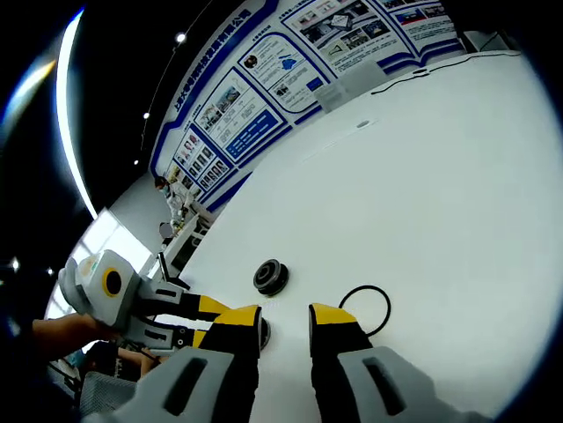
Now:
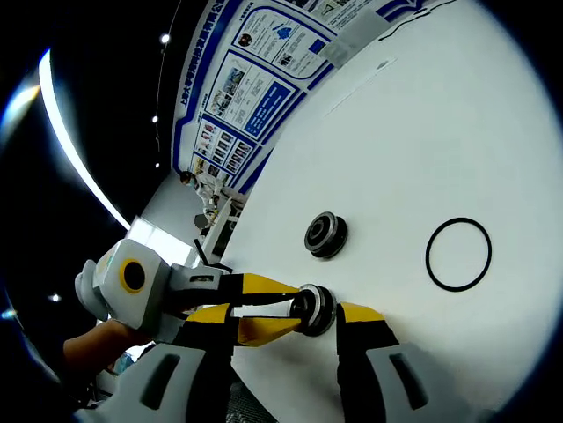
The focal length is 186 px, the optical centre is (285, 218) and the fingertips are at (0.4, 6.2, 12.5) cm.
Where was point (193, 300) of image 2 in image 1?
[157, 309]
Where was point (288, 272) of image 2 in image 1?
[237, 301]
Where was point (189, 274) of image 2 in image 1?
[155, 287]
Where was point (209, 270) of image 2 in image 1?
[172, 287]
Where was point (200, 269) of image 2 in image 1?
[164, 284]
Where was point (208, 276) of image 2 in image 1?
[171, 291]
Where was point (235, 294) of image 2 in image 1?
[192, 310]
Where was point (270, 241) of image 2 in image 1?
[227, 270]
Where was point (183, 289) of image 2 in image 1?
[149, 299]
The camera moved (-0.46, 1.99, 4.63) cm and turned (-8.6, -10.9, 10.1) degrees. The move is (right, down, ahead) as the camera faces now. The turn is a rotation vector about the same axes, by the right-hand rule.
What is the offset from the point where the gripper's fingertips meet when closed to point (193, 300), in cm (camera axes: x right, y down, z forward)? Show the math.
Same point in image 1: (157, 309)
Lens distortion: too large to triangulate
Estimated depth ≈ 14.5 cm
Right of the camera ≈ -8.4 cm
Down from the camera ≈ 7.6 cm
Offset = (right, down, depth) − fingertips = (-8.4, 7.6, 14.5) − (0.4, 6.2, 12.5) = (-8.8, 1.4, 2.0) cm
Would closing now pinch that exact spot? no
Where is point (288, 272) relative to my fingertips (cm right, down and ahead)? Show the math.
Same point in image 1: (237, 301)
Lens distortion: small
With the camera's turn undone = (237, 301) rotated by (8.6, 10.9, -10.1) degrees = (286, 272)
Disparity in x = 286 − 288 = -2 px, too small to triangulate
Estimated depth ≈ 21.9 cm
Right of the camera ≈ 0.5 cm
Down from the camera ≈ 6.6 cm
Offset = (right, down, depth) − fingertips = (0.5, 6.6, 21.9) − (0.4, 6.2, 12.5) = (0.1, 0.4, 9.4) cm
Would closing now pinch that exact spot? no
